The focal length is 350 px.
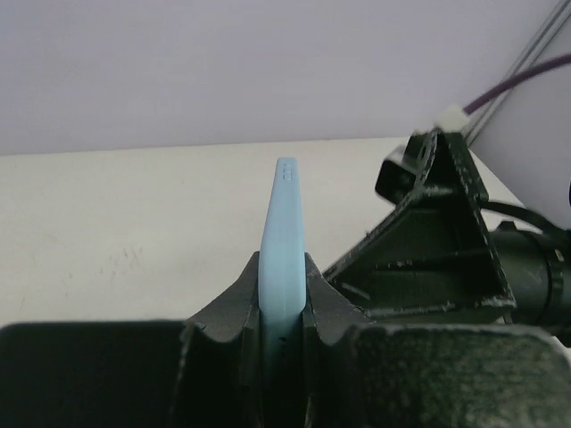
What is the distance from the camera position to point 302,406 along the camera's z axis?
0.089m

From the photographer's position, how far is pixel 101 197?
0.537m

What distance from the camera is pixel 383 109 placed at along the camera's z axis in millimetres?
766

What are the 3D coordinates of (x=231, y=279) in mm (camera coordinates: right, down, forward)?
(-80, 85, 499)

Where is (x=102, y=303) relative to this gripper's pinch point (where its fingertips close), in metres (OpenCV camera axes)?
(-0.231, 0.088, 0.285)

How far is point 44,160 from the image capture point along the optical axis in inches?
21.97

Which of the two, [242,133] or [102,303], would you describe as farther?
[242,133]

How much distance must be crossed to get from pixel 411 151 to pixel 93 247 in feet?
1.423

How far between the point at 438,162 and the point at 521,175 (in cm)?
84.0

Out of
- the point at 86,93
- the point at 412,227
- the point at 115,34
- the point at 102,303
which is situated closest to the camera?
the point at 412,227

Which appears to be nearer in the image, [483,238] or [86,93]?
[483,238]

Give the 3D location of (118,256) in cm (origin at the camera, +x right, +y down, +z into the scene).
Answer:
(-23.4, 5.1, 48.1)

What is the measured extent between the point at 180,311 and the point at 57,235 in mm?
206

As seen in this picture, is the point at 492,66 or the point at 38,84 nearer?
the point at 38,84

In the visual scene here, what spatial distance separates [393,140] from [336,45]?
0.998ft

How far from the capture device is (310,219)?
1.991 ft

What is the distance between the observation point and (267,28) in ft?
1.776

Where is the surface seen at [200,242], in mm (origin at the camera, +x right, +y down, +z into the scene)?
(-131, 35, 525)

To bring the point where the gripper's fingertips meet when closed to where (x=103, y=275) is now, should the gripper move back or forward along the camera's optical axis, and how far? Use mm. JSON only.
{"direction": "forward", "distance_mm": 309}

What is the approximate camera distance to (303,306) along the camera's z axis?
94mm

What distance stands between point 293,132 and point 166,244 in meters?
0.359

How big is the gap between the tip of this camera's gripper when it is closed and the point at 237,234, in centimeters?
41.1

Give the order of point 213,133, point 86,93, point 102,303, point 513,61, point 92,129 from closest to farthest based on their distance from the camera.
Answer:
point 102,303 < point 86,93 < point 92,129 < point 213,133 < point 513,61

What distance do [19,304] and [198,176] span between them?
313 millimetres

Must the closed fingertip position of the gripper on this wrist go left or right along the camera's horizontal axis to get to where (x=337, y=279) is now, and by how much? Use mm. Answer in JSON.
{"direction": "right", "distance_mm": 23}

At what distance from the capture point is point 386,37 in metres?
0.627

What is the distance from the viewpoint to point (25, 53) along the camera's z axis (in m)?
0.450
